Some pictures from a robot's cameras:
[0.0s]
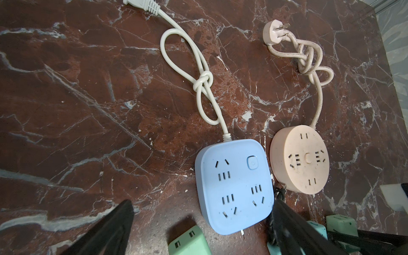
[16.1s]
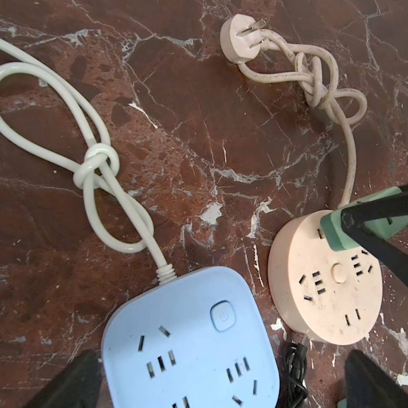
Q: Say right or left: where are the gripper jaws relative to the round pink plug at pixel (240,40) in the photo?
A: left
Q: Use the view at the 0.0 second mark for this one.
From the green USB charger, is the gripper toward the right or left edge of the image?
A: right
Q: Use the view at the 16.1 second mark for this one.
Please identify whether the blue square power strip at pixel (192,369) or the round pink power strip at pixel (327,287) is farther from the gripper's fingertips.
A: the round pink power strip
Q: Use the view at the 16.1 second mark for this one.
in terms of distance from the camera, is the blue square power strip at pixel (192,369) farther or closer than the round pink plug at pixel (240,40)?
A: closer
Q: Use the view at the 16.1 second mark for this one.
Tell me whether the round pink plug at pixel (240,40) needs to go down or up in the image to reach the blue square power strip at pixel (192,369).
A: down
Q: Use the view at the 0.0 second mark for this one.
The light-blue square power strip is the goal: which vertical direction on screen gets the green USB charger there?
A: up
